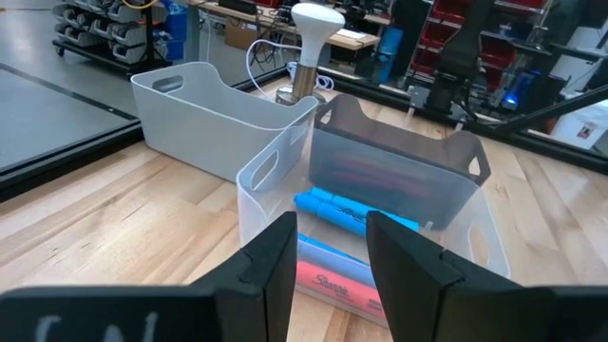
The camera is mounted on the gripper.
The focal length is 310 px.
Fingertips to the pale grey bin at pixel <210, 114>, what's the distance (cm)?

23.7

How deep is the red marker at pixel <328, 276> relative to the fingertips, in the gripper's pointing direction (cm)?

10.1

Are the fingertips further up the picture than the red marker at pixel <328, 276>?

yes

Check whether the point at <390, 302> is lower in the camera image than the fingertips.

yes

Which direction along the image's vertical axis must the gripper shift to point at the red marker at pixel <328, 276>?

down

